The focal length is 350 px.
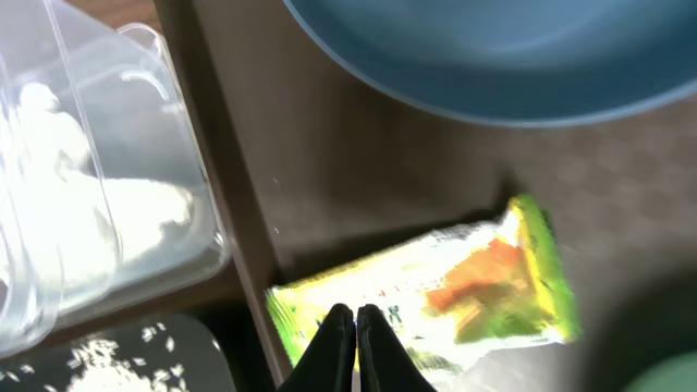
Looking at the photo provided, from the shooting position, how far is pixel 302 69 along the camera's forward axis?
0.179m

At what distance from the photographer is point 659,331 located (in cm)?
15.1

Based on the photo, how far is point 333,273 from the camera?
0.167m

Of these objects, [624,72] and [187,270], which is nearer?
[624,72]

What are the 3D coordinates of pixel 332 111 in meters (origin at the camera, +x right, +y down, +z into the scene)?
(-0.009, -0.043, 0.177)

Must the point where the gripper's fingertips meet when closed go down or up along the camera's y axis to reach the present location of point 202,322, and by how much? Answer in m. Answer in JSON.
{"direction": "down", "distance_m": 0.032}

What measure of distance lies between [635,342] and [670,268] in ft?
0.116

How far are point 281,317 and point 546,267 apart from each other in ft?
0.403

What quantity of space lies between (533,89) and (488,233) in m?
0.062

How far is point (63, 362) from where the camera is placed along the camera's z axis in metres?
0.197

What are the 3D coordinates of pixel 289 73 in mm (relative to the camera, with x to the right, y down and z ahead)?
(-32, -63, 181)

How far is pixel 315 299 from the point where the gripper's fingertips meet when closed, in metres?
0.076

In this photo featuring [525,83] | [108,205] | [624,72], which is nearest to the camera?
[624,72]

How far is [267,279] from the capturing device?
0.179m

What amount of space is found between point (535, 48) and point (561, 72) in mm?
18

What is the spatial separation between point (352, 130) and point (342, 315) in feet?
0.358

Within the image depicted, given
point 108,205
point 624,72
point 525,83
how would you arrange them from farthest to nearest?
point 108,205
point 525,83
point 624,72

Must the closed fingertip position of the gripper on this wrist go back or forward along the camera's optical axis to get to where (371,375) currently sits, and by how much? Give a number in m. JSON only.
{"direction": "back", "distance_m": 0.035}

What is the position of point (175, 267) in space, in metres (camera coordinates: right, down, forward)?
(-0.092, 0.037, 0.184)

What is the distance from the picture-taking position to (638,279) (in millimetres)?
153

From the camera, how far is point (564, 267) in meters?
0.158

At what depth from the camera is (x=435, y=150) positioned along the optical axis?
0.168m

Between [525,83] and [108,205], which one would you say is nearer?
[525,83]

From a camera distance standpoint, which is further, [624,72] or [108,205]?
[108,205]

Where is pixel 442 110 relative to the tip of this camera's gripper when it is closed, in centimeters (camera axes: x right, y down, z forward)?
(3.2, -6.3, 2.4)

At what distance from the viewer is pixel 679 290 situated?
150 millimetres

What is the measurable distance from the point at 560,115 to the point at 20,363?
29.7 centimetres
